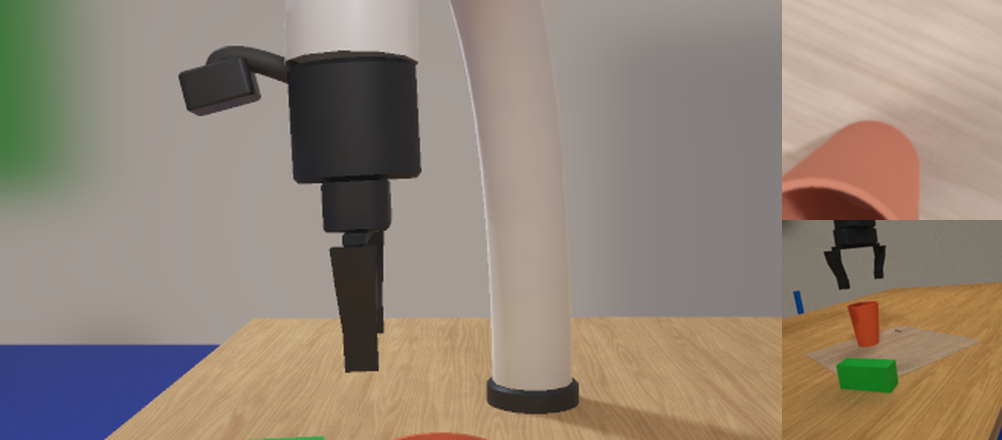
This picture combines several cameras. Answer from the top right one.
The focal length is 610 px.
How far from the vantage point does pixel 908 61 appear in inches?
11.25

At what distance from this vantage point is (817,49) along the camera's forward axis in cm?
29.1

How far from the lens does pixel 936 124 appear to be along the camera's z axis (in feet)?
0.961

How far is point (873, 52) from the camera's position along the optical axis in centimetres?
28.7

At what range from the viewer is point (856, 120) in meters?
0.299
